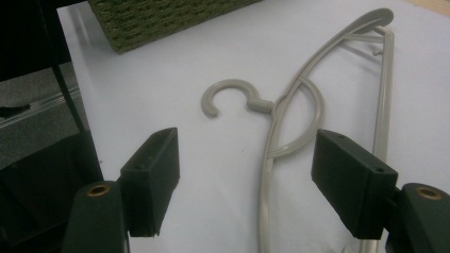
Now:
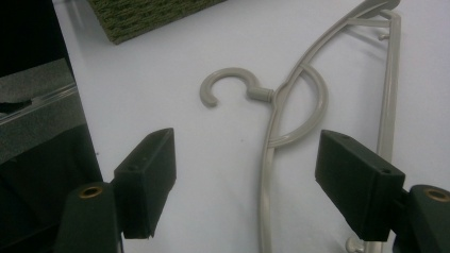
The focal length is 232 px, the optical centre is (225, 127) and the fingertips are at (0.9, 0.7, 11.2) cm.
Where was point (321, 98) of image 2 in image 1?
[319, 110]
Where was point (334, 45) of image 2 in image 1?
[331, 58]
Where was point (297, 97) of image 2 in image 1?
[295, 109]
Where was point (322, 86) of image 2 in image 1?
[320, 99]
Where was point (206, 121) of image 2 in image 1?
[207, 131]
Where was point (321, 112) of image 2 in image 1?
[319, 123]
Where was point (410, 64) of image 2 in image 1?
[403, 78]
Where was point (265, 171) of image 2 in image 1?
[264, 180]
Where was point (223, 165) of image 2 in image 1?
[224, 174]
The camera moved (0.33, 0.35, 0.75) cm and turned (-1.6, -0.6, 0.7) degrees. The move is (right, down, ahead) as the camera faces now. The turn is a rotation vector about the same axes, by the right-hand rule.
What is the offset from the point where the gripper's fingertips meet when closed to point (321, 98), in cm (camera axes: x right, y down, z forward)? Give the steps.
Same point in image 1: (319, 110)
Lens distortion: small
Without the rotation = (319, 110) rotated by (1.6, 0.6, -0.7) degrees = (322, 102)
Parallax in y = 102 − 98 = 4 px, too small to triangulate
Depth ≈ 23.2 cm
Right of the camera = (x − centre x) × depth / focal length = (321 − 225) × 23.2 / 232 = 9.6 cm
Down from the camera = (y − centre y) × depth / focal length = (98 − 127) × 23.2 / 232 = -2.9 cm
Offset = (right, down, depth) − fingertips = (9.6, -2.9, 23.2) − (0.9, 0.7, 11.2) = (8.7, -3.6, 12.0) cm
Between the fingers? no
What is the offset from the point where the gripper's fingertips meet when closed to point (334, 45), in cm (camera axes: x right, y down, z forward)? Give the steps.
Same point in image 1: (331, 58)
Lens distortion: small
Without the rotation = (331, 58) rotated by (1.6, 0.6, -0.7) degrees = (334, 49)
Parallax in y = 49 − 45 = 4 px, too small to triangulate
Depth ≈ 28.9 cm
Right of the camera = (x − centre x) × depth / focal length = (334 − 225) × 28.9 / 232 = 13.6 cm
Down from the camera = (y − centre y) × depth / focal length = (45 − 127) × 28.9 / 232 = -10.2 cm
Offset = (right, down, depth) − fingertips = (13.6, -10.2, 28.9) − (0.9, 0.7, 11.2) = (12.7, -10.9, 17.7) cm
Between the fingers? no
